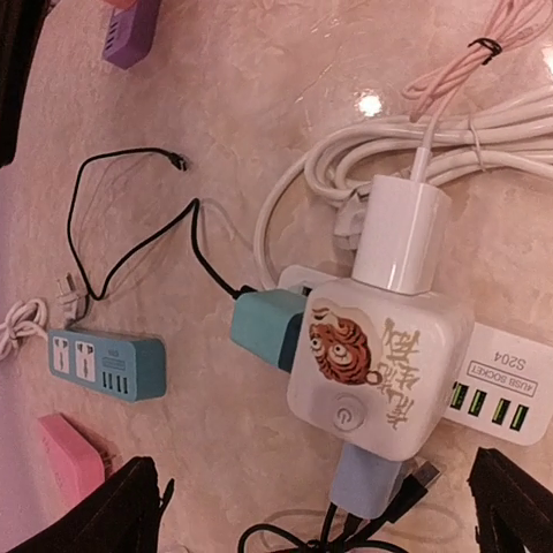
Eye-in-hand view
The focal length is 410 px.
the white power strip at x=510, y=380 side relative to gripper (left/right): Right
in-plane offset from the gripper's centerline to the pink square adapter: Left by 21 centimeters / down by 20 centimeters
the pink square adapter observed depth: 30 centimeters
